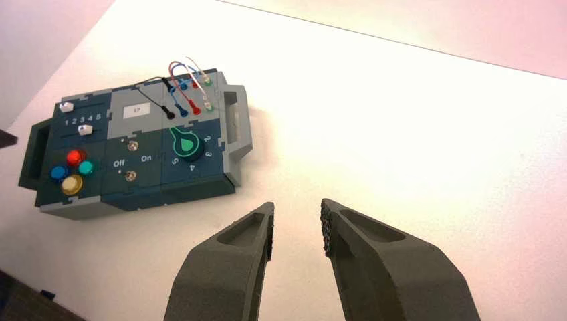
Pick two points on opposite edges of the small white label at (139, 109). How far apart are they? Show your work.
Actual span: about 5.0 cm
Edge pixels: (123, 112), (150, 108)
Span in the image = sqrt((150 - 123)^2 + (112 - 108)^2) = 27 px
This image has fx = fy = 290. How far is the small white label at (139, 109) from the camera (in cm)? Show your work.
Depth = focal length * actual span / span in the image = 290 * 5.0 / 27 = 53.7 cm
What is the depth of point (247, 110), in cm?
46.8
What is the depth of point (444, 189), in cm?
47.1
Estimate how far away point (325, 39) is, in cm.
62.3
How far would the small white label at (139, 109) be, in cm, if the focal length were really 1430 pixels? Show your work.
Depth = focal length * actual span / span in the image = 1430 * 5.0 / 27 = 264.8 cm
